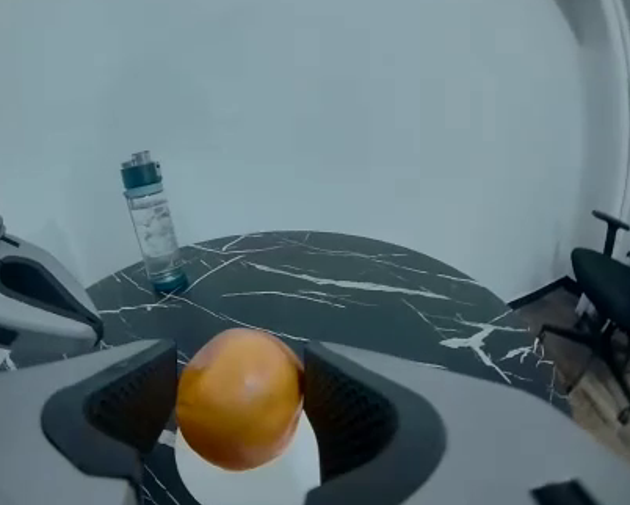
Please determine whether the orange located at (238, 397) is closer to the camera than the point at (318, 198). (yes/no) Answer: yes
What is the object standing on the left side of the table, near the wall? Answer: A clear water bottle
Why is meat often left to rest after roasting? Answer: Resting lets the juices settle back into the meat so it stays moist when it is cut.
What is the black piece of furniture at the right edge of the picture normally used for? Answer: It is a chair, normally used for sitting on.
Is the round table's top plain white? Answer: No, it's dark with white veins.
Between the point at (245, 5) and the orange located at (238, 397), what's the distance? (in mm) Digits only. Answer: 876
